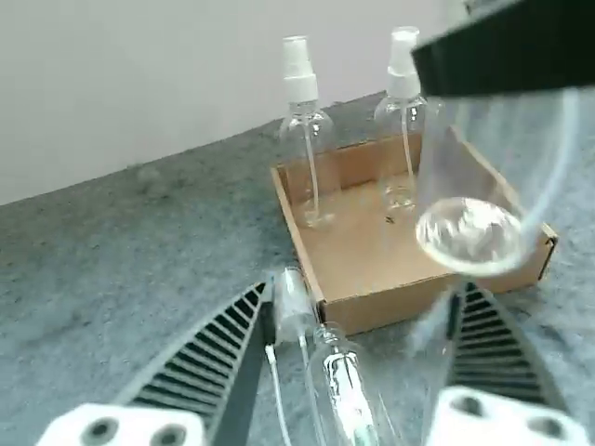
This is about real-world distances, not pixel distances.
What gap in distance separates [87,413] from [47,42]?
40.3 centimetres

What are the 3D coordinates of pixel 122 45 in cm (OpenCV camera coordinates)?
(-16.3, -16.6, 39.5)

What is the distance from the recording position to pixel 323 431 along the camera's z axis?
0.752 ft

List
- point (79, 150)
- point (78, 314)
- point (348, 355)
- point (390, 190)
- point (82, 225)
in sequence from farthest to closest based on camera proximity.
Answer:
point (79, 150), point (82, 225), point (390, 190), point (78, 314), point (348, 355)

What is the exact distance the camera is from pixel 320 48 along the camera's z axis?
457 millimetres

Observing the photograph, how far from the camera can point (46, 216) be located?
41.4 cm

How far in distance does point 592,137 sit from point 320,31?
282mm

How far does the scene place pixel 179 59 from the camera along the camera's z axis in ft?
1.371

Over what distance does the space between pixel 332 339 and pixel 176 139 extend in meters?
0.310

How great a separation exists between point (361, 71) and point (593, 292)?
329 mm

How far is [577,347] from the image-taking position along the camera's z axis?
24.3 cm

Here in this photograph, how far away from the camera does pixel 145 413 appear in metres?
0.075

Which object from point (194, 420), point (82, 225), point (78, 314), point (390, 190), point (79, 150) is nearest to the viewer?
point (194, 420)

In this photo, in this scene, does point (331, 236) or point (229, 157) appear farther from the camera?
point (229, 157)

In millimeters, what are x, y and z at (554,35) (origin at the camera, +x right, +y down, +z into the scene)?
(42, -30, 68)

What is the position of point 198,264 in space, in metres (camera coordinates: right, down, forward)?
(-0.079, 0.034, 0.337)

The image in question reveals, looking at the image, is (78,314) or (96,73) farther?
(96,73)

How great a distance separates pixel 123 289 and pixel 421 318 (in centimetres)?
22.3

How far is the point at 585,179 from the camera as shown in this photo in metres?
0.344

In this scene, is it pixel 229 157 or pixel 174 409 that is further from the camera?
pixel 229 157

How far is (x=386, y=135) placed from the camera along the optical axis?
1.021ft

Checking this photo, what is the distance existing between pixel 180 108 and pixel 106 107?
72 millimetres

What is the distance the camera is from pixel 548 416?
75mm
